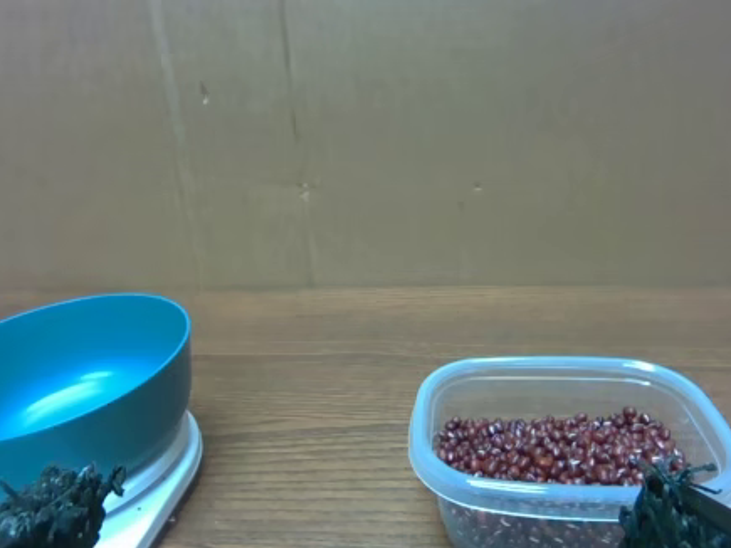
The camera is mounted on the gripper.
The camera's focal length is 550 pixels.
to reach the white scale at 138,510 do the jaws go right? no
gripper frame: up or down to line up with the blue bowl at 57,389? down
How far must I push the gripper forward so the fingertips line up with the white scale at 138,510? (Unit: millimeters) 167 millimeters
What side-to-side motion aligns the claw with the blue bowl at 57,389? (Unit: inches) left by 9.1 inches
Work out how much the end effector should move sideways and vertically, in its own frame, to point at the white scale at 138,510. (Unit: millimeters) left by 139 millimeters / down by 175 millimeters
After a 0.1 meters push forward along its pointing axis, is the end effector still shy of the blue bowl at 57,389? yes
